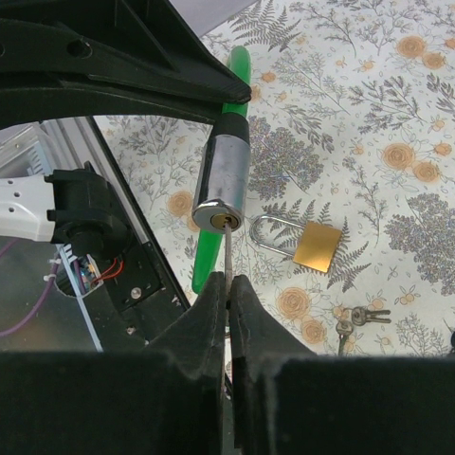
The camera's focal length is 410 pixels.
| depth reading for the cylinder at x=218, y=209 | 0.16 meters |
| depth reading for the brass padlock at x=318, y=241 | 0.51 meters |
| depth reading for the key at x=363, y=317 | 0.48 meters |
